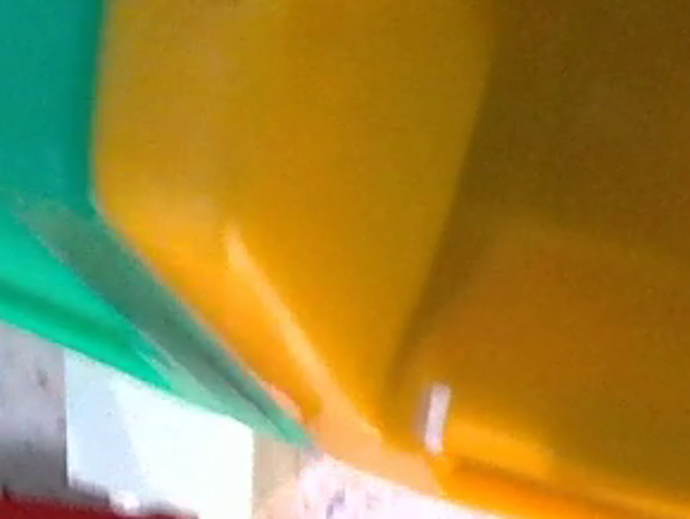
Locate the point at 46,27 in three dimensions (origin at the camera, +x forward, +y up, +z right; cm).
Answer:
(4.6, 1.1, -1.4)

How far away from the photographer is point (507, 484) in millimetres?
88

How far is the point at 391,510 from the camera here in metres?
0.143

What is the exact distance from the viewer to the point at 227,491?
0.452 ft

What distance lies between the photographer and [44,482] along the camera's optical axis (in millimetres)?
169

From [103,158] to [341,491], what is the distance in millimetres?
109

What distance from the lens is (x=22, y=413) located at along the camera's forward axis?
167mm

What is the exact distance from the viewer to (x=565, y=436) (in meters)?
0.084

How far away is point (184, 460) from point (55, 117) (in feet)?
0.325

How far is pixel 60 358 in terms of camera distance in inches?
6.31

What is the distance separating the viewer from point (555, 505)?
8.5 centimetres

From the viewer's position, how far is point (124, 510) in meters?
0.164

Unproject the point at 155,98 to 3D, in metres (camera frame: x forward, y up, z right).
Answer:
(0.045, 0.008, -0.009)

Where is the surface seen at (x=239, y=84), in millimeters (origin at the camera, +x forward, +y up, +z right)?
(45, 8, -5)
